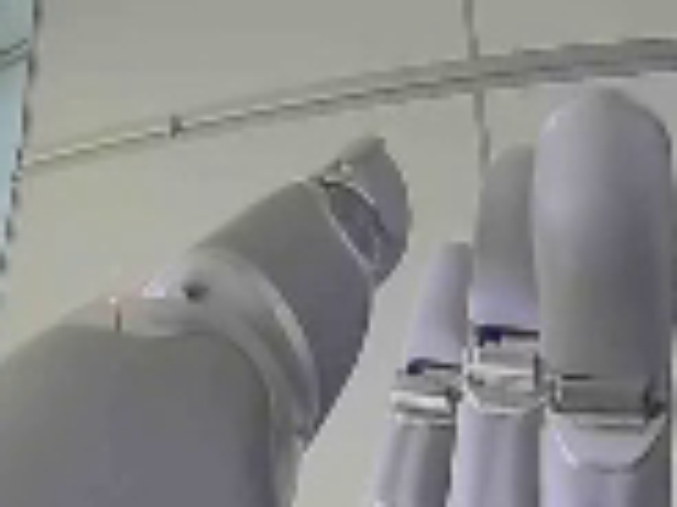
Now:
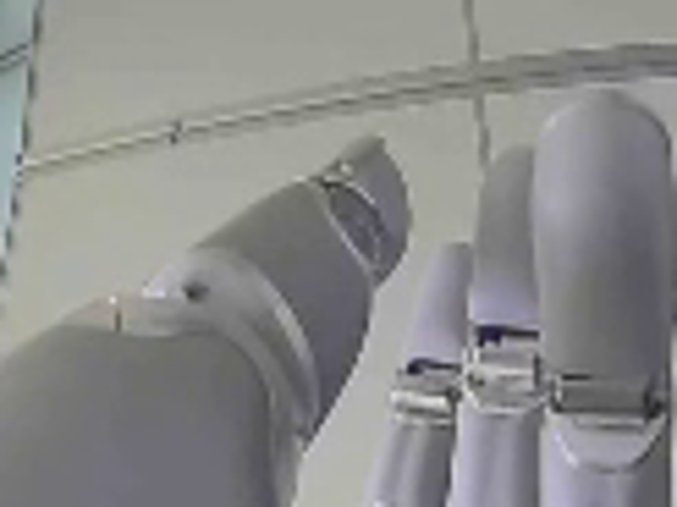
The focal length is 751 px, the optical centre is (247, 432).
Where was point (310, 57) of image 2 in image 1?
[309, 54]
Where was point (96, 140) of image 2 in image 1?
[95, 137]
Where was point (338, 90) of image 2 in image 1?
[343, 84]
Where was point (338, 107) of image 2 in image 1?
[343, 101]
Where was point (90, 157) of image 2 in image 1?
[89, 154]
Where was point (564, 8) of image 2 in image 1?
[563, 4]
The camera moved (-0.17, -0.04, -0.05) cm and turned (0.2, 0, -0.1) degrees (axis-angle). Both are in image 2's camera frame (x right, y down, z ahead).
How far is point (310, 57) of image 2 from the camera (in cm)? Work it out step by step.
Match in image 1: (309, 54)
Lens distortion: too large to triangulate
Depth by eye: about 115.7 cm
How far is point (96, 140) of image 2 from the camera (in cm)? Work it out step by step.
Match in image 1: (95, 137)
Lens distortion: too large to triangulate
Depth by eye: about 127.6 cm
